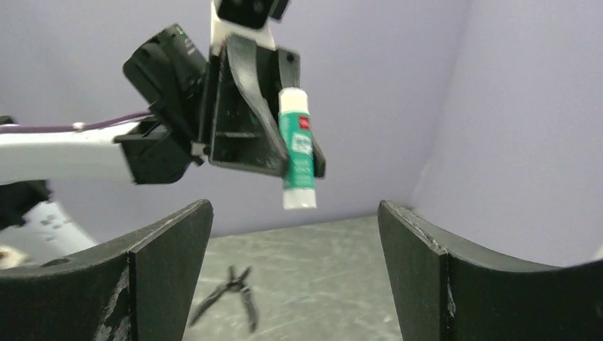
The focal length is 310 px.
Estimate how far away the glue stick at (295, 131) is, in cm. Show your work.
True size: about 7.8 cm
Edges: (293, 87), (300, 208)
Size in pixels = sqrt((300 - 293)^2 + (208 - 87)^2) = 121 px
Depth = focal length * true size / size in pixels = 310 * 7.8 / 121 = 20.0 cm
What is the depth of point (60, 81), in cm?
60.3
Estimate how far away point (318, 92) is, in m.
0.73
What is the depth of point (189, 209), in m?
0.13
